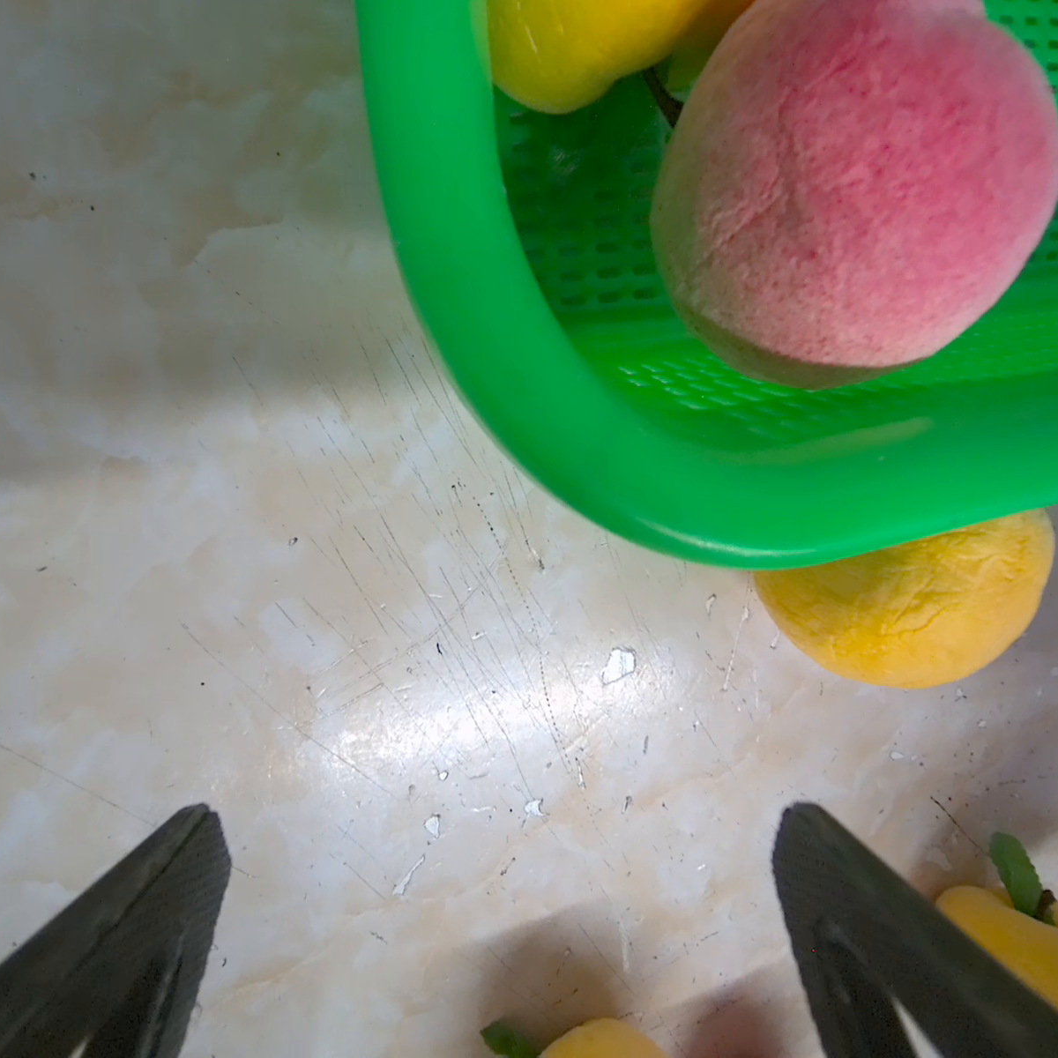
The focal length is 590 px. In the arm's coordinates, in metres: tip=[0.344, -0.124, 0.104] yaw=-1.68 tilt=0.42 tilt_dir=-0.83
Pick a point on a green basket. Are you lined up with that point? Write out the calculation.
Green basket: at (1024, 409)
Where the gripper would land: (407, 639)
Gap right in the picture ≈ 0.109 m
Gap up in the picture ≈ 0.064 m
Picture right, in the arm's axes = (cos(yaw), sin(yaw)) = (cos(-1.68), sin(-1.68)) = (-0.109, -0.994)
Picture up, in the arm's axes = (-sin(yaw), cos(yaw)) = (0.994, -0.109)
Move = gap right * picture right + gap up * picture up = 0.109 * (-0.109, -0.994) + 0.064 * (0.994, -0.109) = (0.052, -0.115) m
Target = tip + move = (0.344, -0.124) + (0.052, -0.115) = (0.396, -0.239) m
Length of the move = sqrt(0.052^2 + (-0.115)^2) = 0.126 m
Lined up (within 0.02 m)? 0.126 >= 0.02, so no
